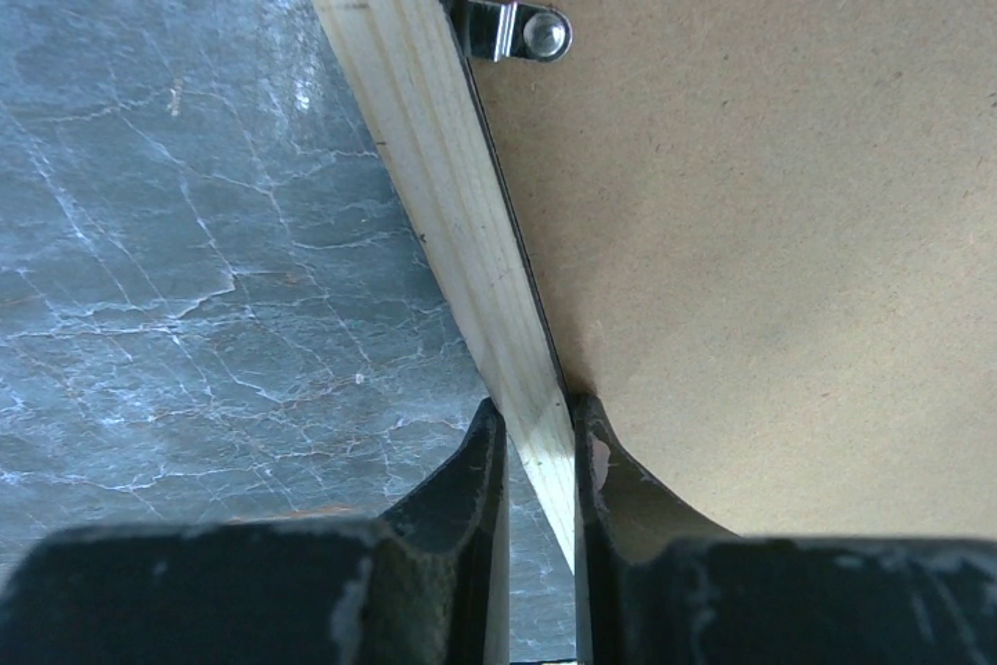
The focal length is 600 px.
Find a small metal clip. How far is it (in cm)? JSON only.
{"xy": [515, 28], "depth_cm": 8.8}
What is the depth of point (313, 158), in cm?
10.4
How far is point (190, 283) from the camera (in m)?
0.119
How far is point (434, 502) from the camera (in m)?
0.084
